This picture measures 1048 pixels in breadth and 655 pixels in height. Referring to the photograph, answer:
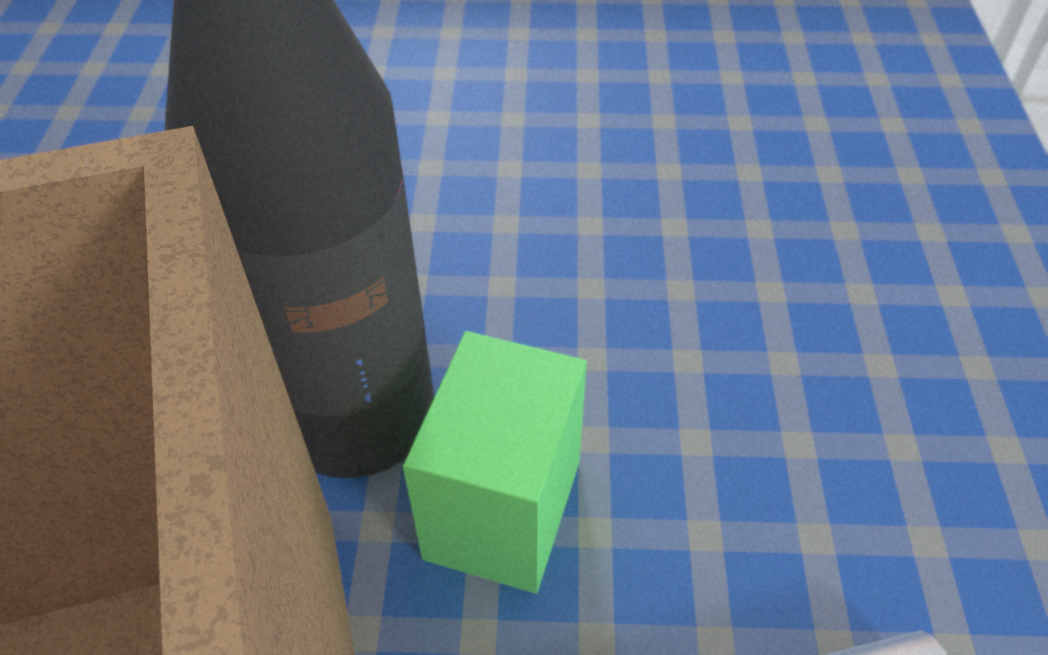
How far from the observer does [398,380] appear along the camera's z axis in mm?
304

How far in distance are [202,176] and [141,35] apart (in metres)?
0.38

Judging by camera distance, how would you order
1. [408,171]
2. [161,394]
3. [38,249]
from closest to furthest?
[161,394] < [38,249] < [408,171]

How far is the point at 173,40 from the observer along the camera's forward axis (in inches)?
8.57

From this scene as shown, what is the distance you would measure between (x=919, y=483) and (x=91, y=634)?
28.5 centimetres

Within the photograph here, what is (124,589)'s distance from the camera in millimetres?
301

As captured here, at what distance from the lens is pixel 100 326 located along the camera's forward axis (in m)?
0.21

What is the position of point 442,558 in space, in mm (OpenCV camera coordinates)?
(-27, 77, 306)

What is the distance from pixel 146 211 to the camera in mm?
176

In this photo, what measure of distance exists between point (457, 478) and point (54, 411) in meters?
0.10

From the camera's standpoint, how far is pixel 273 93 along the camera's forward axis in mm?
215

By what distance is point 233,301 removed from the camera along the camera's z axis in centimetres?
19.3

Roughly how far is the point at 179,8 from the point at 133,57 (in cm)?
32.8

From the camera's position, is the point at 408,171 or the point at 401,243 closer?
the point at 401,243

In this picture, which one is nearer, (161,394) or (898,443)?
(161,394)

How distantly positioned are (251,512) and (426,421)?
0.12 meters

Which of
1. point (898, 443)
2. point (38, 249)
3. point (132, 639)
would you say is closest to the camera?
point (38, 249)

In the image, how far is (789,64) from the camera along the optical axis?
0.49 metres

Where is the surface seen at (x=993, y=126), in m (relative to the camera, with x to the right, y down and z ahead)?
(0.233, -0.100, 0.457)

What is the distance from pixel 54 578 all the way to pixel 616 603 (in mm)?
177

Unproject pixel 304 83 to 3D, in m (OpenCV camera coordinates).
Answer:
(-0.052, -0.058, 0.217)

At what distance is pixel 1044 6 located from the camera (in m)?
2.15
